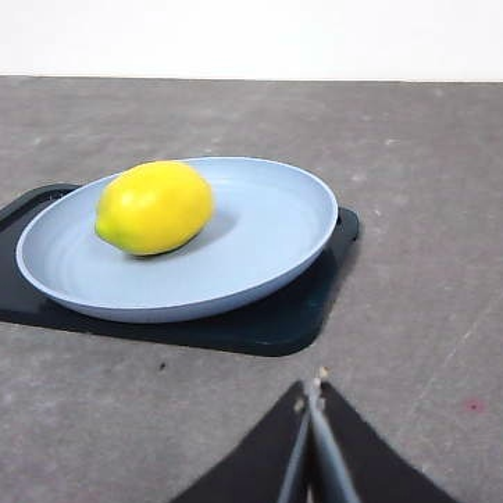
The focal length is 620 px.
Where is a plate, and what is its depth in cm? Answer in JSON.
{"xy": [267, 229], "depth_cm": 42.3}
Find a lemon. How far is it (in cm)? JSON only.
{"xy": [156, 204], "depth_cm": 37.7}
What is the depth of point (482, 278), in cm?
38.6
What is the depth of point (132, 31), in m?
0.78
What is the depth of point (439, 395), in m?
0.30
